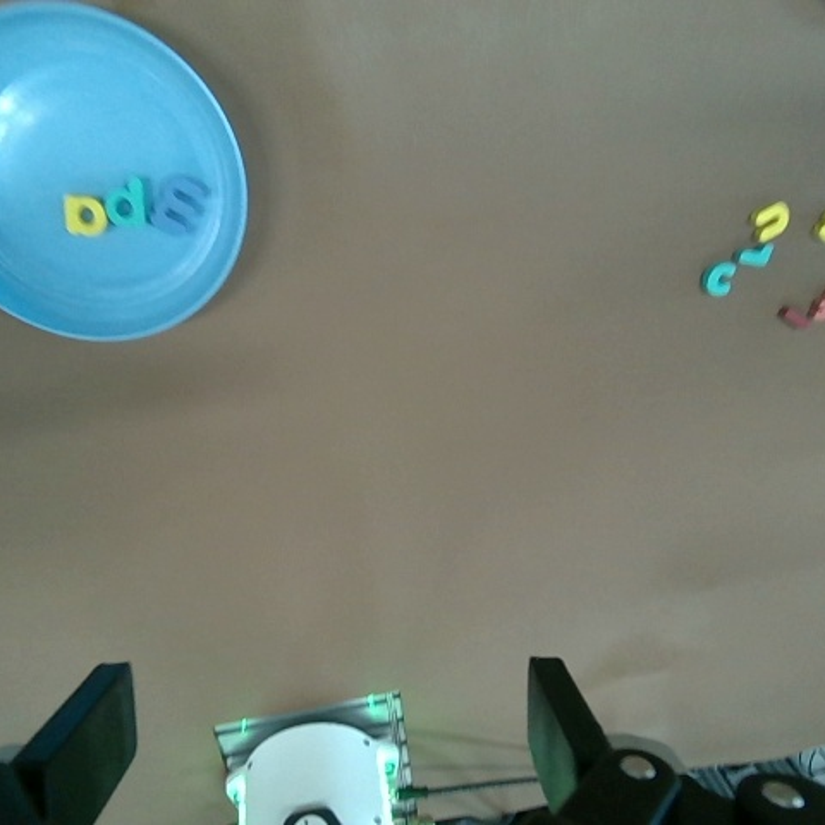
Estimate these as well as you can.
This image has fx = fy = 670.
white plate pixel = Not in the image
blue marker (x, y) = No blue marker in view
